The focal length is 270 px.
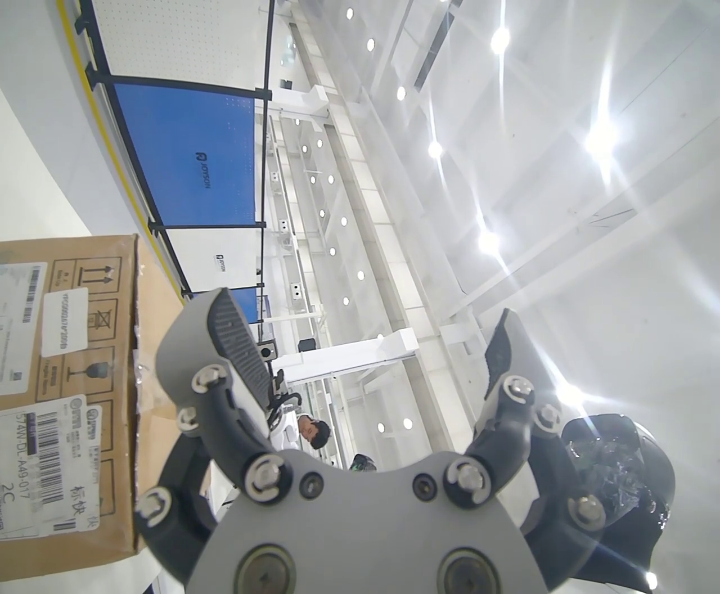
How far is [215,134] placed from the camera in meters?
2.079

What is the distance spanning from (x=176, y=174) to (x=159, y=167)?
13.2 cm

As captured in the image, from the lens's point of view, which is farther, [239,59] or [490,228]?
[490,228]

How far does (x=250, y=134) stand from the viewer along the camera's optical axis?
2.170 m

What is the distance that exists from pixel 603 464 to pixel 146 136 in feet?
9.731

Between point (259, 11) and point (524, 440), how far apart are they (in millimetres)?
2426

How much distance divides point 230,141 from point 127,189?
951mm

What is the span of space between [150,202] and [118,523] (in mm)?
3070

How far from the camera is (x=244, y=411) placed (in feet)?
0.250

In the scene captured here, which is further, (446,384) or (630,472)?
(446,384)

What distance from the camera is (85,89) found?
1.477 m

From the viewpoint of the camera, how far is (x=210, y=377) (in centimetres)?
7.8

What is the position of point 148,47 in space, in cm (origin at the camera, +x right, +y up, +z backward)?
(-135.4, 153.6, -149.3)

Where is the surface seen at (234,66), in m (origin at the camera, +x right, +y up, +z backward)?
(-0.906, 1.573, -1.738)

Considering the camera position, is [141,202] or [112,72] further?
[141,202]

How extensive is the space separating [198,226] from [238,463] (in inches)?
131.43

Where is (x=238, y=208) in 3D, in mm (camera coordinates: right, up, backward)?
(-1336, 919, -2749)

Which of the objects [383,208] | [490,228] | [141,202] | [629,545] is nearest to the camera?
[629,545]

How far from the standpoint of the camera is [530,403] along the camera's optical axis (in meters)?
0.075

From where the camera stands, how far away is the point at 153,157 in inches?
81.61

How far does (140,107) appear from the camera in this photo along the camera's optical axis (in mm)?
1757

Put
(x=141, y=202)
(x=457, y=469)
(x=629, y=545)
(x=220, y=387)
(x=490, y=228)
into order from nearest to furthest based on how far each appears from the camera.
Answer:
(x=457, y=469)
(x=220, y=387)
(x=629, y=545)
(x=141, y=202)
(x=490, y=228)

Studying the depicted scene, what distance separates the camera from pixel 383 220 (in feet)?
18.109
